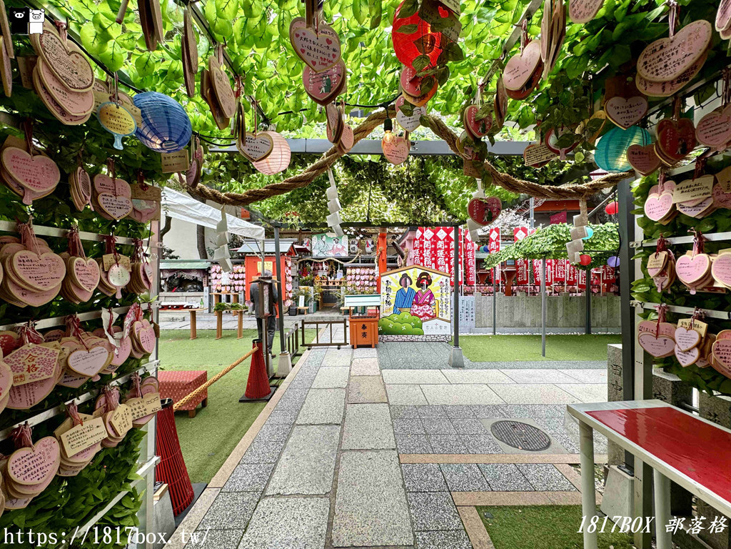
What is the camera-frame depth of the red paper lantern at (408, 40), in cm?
127.9
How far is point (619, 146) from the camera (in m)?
1.855
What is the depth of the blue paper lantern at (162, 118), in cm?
151.2
